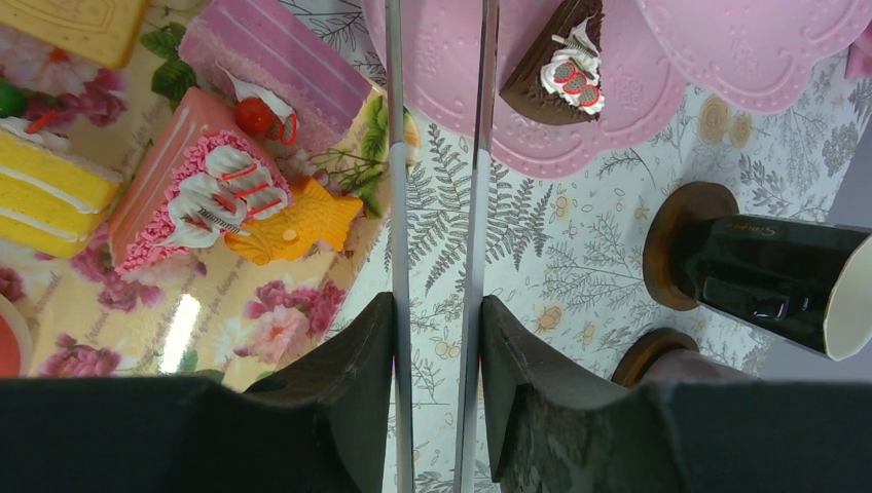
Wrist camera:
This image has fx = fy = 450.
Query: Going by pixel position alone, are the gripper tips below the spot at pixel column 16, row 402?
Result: no
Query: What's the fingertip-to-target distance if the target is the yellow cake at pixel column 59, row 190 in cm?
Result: 13.6
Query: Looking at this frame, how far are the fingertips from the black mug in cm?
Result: 24.3
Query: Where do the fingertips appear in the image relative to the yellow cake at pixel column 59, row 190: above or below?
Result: below
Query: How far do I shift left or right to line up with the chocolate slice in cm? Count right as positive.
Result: 5.6
